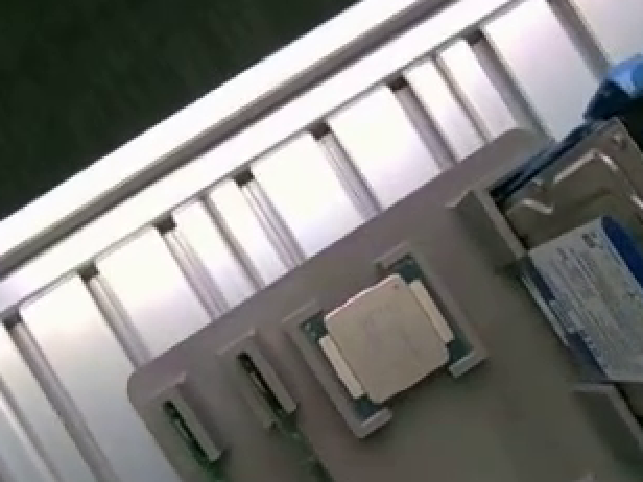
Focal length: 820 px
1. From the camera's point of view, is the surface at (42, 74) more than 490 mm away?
Yes
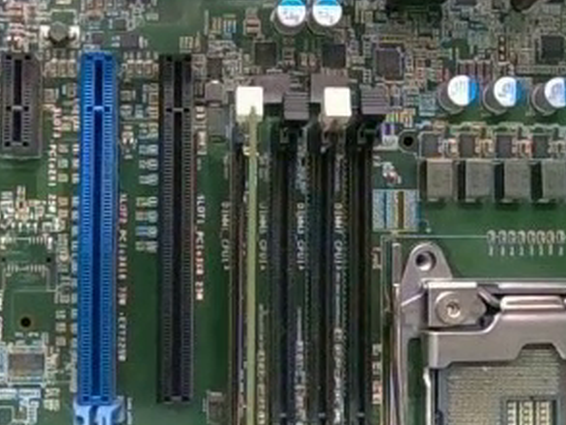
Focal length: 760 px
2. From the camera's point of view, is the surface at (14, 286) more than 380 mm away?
No
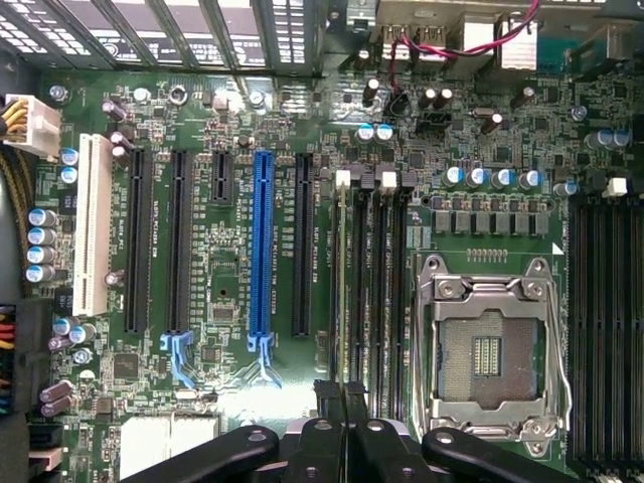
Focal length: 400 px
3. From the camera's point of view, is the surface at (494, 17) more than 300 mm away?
No
